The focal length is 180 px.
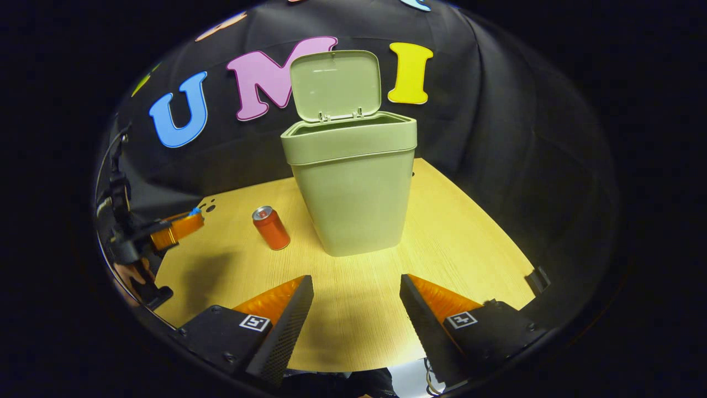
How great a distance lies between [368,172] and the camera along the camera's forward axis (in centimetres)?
24.6

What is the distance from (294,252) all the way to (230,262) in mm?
193

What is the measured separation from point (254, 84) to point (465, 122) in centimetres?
79.1

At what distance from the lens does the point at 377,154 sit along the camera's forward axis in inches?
9.04

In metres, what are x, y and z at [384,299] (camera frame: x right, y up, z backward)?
(0.054, -0.193, -0.274)

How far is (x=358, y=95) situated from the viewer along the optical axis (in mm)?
316

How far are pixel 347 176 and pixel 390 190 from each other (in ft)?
0.244

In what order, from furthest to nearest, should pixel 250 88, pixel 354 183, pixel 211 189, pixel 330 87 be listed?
pixel 211 189 > pixel 250 88 > pixel 330 87 > pixel 354 183

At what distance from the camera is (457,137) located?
0.616 meters

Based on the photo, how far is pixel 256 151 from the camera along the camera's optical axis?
0.545 metres

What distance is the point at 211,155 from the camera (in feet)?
1.603

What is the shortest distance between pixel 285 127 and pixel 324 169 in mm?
398

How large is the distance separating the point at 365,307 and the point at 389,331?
6.8 cm

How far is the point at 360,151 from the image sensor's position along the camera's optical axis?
8.75 inches

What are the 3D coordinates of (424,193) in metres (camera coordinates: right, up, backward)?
(0.218, 0.041, -0.520)

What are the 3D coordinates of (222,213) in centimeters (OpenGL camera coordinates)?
(-51.2, -3.9, -55.1)

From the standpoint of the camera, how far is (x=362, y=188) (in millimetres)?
262

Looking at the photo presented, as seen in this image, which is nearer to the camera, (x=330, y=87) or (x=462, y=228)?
(x=330, y=87)

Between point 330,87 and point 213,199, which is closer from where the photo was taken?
point 330,87

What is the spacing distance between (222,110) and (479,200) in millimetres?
1111

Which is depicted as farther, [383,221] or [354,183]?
[383,221]

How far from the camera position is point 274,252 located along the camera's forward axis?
39.2 centimetres

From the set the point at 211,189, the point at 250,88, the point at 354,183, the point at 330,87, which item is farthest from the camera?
the point at 211,189
